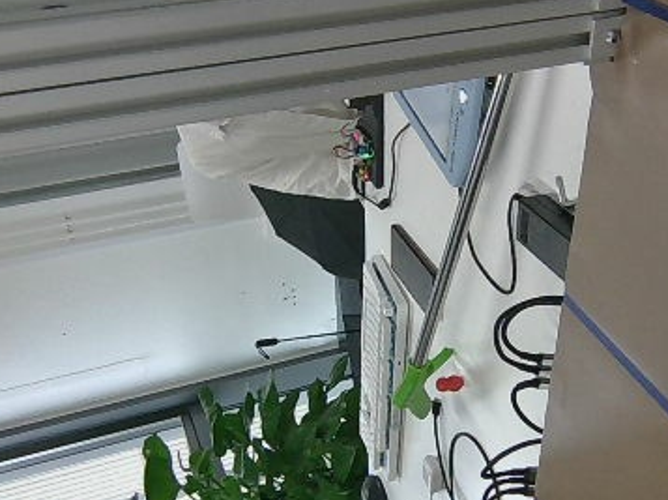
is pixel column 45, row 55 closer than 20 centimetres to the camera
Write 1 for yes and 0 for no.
0
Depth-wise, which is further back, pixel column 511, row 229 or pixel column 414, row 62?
pixel column 511, row 229
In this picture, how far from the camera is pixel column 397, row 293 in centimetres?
128.5
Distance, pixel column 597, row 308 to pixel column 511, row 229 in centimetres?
27.2
